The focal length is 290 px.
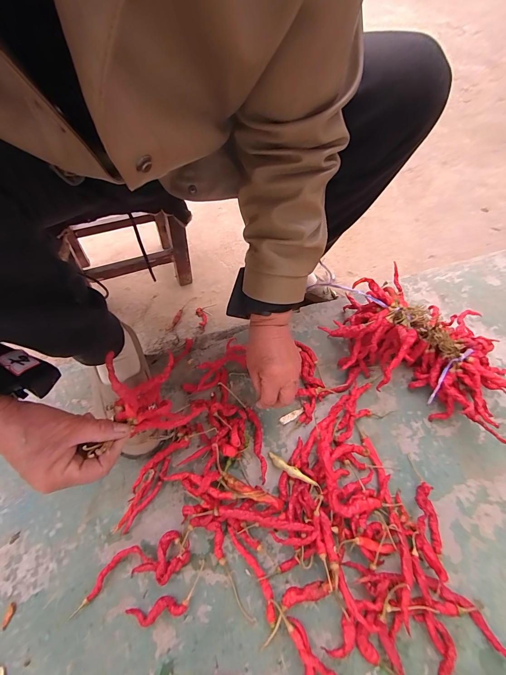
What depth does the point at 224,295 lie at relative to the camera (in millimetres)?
687

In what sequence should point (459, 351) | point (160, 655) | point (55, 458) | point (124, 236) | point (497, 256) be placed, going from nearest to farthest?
point (55, 458)
point (160, 655)
point (459, 351)
point (497, 256)
point (124, 236)

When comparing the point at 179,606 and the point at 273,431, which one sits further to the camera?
the point at 273,431

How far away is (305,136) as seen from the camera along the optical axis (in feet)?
0.838

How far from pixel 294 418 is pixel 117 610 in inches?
11.93

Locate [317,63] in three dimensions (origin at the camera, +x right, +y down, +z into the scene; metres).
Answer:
(0.046, -0.196, 0.211)

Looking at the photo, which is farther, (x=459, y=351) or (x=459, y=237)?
(x=459, y=237)

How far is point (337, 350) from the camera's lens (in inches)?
19.92

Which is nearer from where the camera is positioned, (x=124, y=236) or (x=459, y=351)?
(x=459, y=351)

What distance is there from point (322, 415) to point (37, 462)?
349 mm

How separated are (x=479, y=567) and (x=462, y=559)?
0.74 inches

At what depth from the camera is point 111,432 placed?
275 mm

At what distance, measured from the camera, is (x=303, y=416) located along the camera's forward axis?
43.8 cm

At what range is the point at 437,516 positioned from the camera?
380mm

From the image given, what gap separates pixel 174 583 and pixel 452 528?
1.140 ft

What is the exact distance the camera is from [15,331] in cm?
27.0

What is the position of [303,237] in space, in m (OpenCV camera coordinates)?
(0.055, -0.109, 0.322)

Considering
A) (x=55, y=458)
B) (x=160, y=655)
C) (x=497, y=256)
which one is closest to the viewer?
(x=55, y=458)

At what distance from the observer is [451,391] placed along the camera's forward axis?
418 mm

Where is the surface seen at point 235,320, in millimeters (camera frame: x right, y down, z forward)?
(-39, -38, 659)

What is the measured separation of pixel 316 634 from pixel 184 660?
143mm

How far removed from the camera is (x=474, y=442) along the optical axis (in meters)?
0.430

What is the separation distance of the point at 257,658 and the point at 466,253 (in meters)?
0.915
